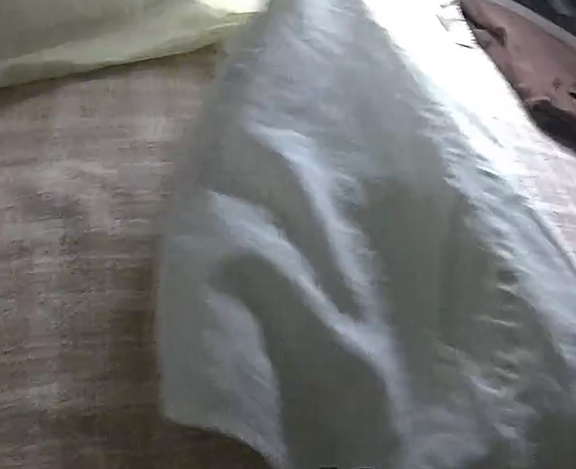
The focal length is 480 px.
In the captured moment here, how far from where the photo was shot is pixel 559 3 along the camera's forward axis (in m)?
0.213

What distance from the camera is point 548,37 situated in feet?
2.000

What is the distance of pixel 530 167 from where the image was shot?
0.369 meters

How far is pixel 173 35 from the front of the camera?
0.308m

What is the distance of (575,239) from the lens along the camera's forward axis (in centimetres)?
32.6

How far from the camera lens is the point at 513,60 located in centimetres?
49.3

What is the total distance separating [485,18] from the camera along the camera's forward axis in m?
0.540
